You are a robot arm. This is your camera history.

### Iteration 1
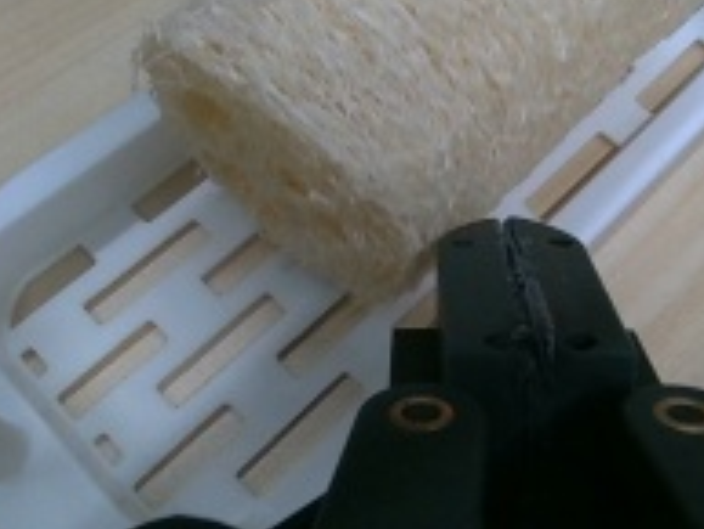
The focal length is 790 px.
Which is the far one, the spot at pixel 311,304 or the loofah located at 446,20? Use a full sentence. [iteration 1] Comparing the loofah located at 446,20 and the spot at pixel 311,304, the more distant object is the spot at pixel 311,304.

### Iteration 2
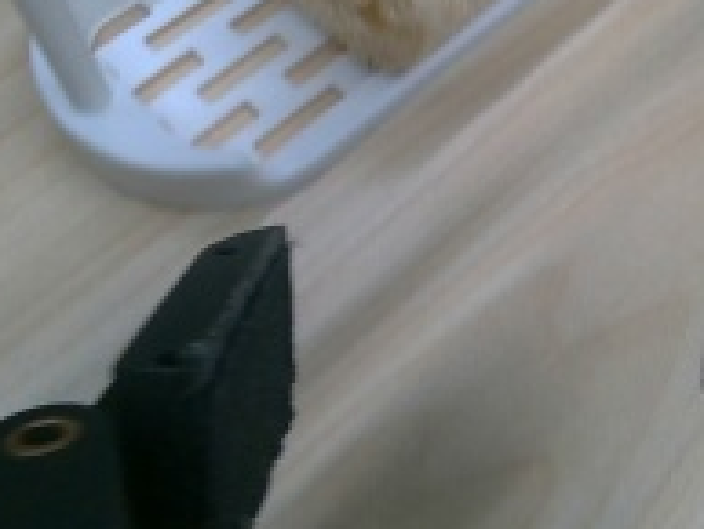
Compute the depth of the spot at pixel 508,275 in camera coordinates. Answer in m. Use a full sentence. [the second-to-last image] From the lens, the spot at pixel 508,275 is about 0.088 m away.
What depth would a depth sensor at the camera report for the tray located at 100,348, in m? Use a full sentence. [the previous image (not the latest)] The depth of the tray located at 100,348 is 0.126 m.
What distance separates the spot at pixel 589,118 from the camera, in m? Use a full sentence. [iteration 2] As far as I can tell, the spot at pixel 589,118 is 0.166 m from the camera.
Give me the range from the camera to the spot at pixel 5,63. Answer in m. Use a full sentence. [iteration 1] From the lens, the spot at pixel 5,63 is about 0.149 m away.
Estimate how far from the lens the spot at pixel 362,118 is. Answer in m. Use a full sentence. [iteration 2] The picture puts the spot at pixel 362,118 at a depth of 0.164 m.
